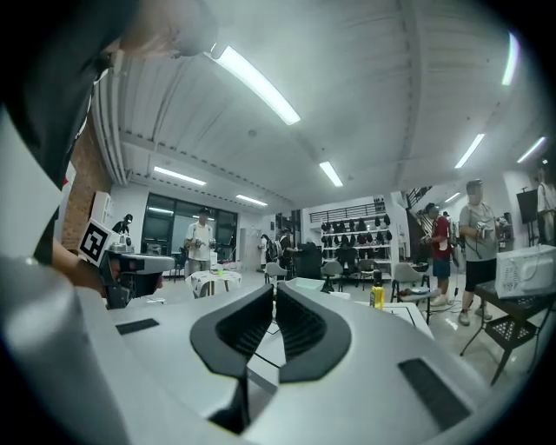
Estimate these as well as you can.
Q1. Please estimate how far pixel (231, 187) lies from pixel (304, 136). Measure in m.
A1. That's roughly 2.640m.

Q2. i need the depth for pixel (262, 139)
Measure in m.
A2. It's roughly 2.142m from the lens.

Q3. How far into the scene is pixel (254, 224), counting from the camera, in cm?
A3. Somewhere near 541.6cm.

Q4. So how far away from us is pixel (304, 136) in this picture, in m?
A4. Approximately 2.035m.

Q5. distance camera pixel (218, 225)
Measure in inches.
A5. About 193.9in.

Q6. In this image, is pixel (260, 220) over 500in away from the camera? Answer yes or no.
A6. No.

